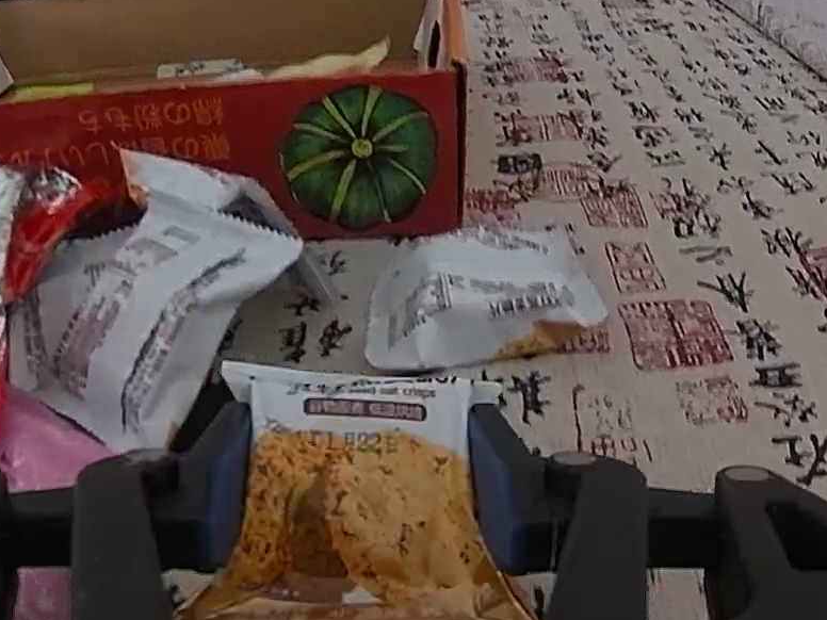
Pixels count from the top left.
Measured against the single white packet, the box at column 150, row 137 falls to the left in the image.
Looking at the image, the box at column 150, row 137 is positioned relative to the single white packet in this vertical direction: up.
